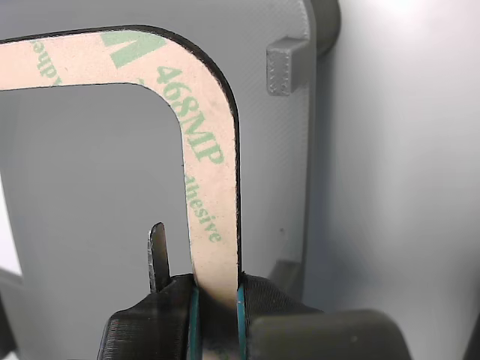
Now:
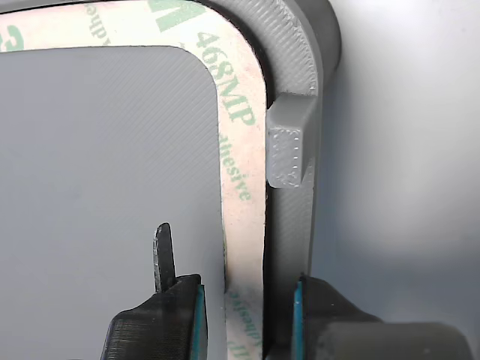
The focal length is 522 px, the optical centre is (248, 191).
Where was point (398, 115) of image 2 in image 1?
[389, 78]
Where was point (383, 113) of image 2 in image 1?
[376, 76]
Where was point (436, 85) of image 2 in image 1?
[419, 52]
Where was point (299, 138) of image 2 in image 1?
[289, 57]
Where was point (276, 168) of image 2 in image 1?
[273, 79]
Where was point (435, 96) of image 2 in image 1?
[419, 62]
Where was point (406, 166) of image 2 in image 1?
[397, 122]
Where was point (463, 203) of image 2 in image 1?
[447, 157]
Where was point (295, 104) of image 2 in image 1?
[290, 41]
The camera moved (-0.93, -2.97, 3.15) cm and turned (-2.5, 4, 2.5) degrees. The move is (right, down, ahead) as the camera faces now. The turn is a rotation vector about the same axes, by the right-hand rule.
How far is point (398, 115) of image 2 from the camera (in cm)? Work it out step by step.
Match in image 1: (389, 78)
Lens distortion: too large to triangulate
Depth ≈ 16.0 cm
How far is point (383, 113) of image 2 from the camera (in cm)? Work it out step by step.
Match in image 1: (376, 76)
Lens distortion: too large to triangulate
Depth ≈ 16.1 cm
